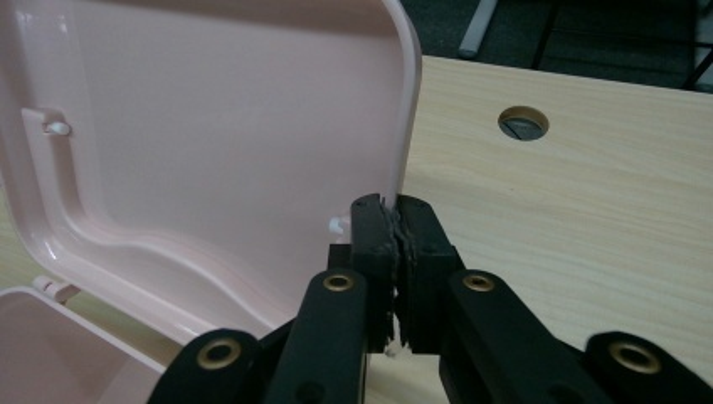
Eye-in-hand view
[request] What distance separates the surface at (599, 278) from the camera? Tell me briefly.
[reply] 28.5 cm from the camera.
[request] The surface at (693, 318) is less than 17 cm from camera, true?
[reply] No
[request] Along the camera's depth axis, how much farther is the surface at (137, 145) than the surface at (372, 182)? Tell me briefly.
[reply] It's 5.7 cm farther away.
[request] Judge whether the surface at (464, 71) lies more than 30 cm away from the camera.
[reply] Yes
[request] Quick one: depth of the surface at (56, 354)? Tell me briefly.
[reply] The surface at (56, 354) sits about 23.6 cm away.
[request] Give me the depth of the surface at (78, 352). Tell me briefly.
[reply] The camera is 24.9 cm from the surface at (78, 352).
